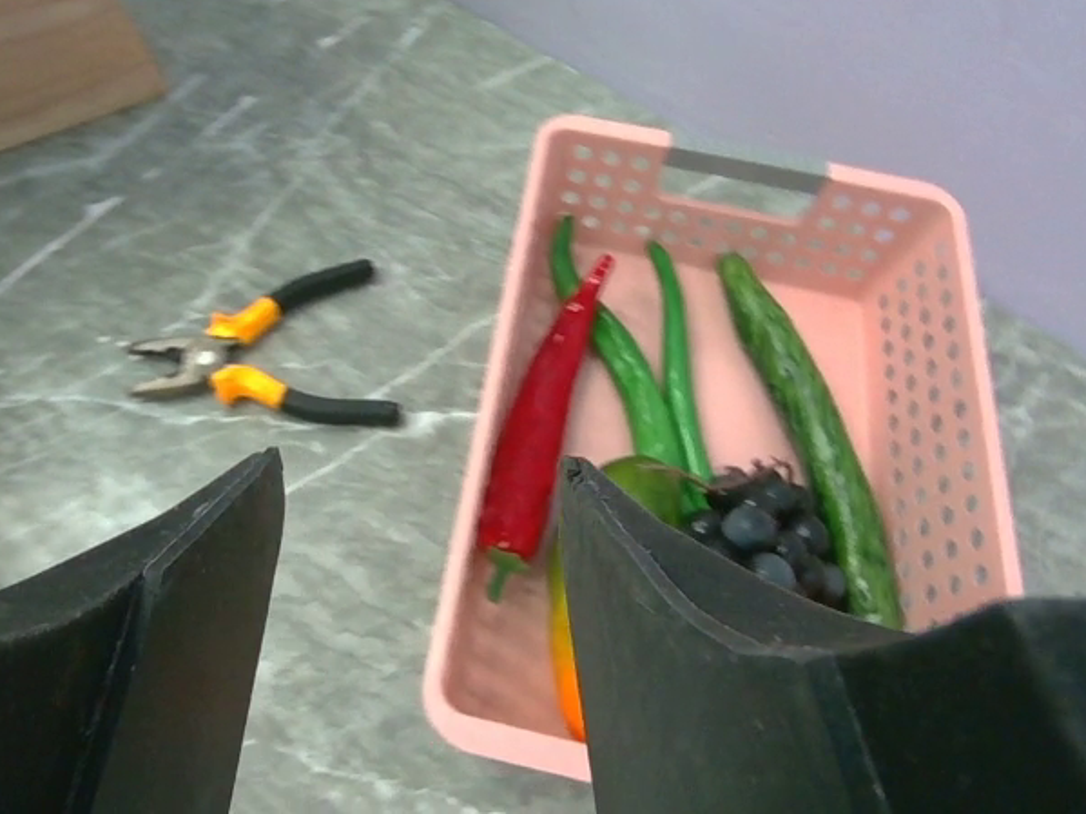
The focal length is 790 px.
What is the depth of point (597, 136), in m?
0.39
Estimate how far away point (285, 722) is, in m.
0.33
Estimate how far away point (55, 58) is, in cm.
50.2
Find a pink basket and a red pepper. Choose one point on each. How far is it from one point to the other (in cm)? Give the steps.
Pink basket: at (863, 261), depth: about 42.2 cm
Red pepper: at (526, 455), depth: about 36.0 cm
Difference in the image plane: about 21.2 cm
Depth difference = 42.2 - 36.0 = 6.2 cm
Total distance = sqrt(difference in the image plane^2 + depth difference^2) = sqrt(21.2^2 + 6.2^2) = 22.1 cm
